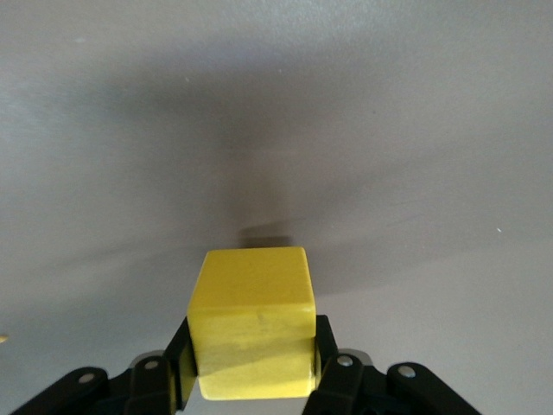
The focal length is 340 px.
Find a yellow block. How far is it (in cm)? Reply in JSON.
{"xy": [252, 317], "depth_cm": 12.2}
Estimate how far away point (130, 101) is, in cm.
15.6
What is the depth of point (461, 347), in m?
0.225
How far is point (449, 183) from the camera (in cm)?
17.3
